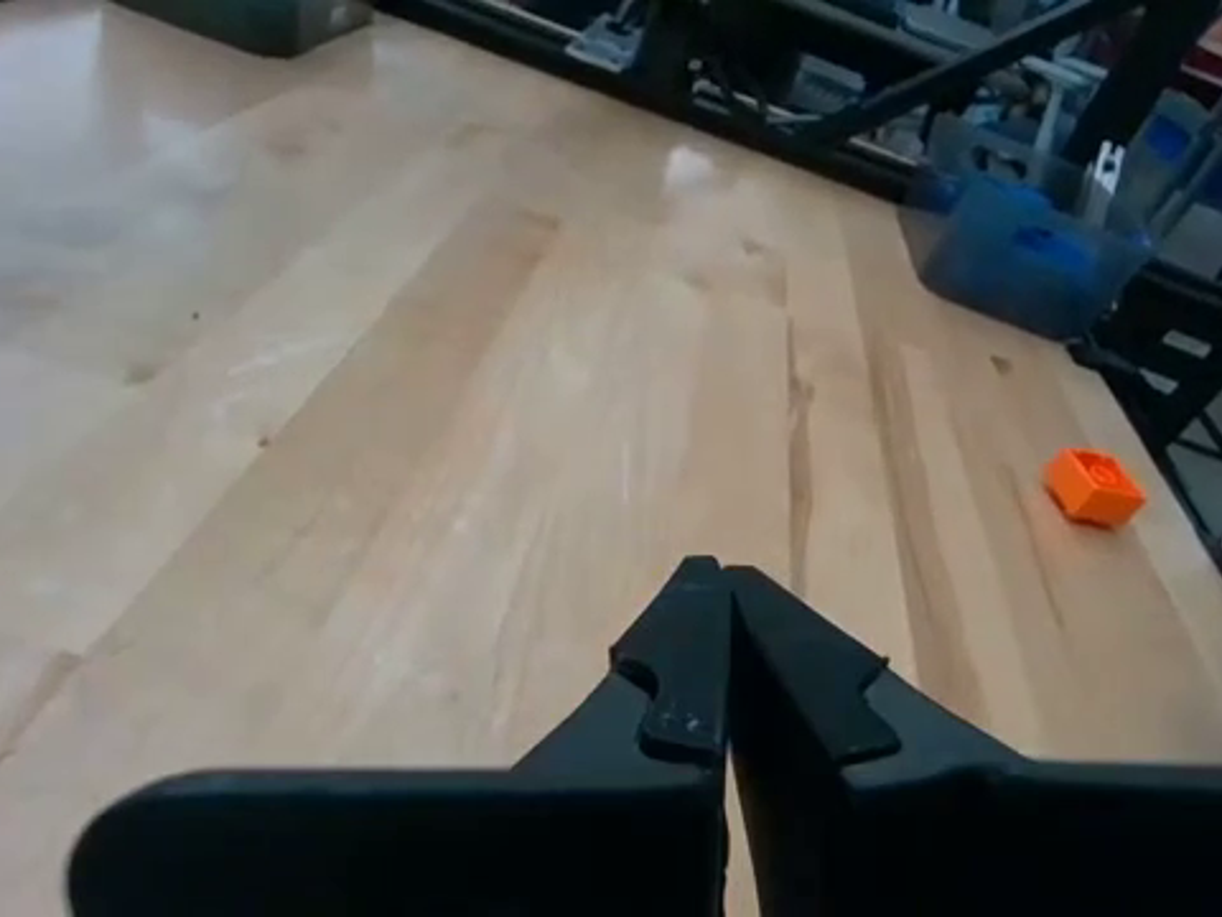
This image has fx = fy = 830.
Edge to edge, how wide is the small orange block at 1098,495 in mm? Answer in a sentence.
The estimated width of the small orange block at 1098,495 is 46 millimeters.
